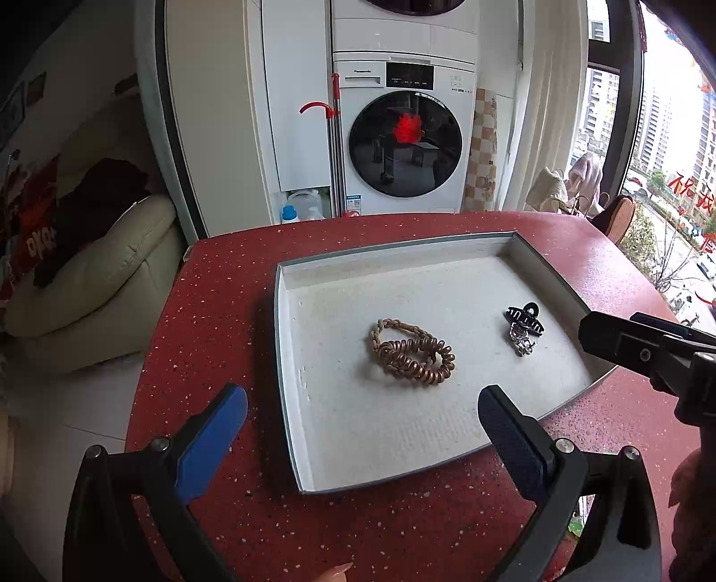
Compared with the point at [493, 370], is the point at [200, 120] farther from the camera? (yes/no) Yes
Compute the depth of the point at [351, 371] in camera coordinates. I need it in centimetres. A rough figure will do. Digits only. 22
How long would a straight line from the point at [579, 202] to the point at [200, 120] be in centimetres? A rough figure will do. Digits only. 123
